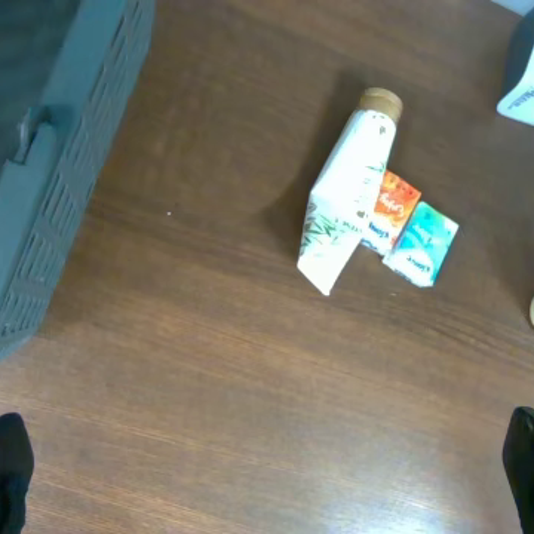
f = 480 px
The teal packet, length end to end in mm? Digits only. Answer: 77
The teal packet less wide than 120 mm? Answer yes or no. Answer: Yes
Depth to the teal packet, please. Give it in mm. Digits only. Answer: 488
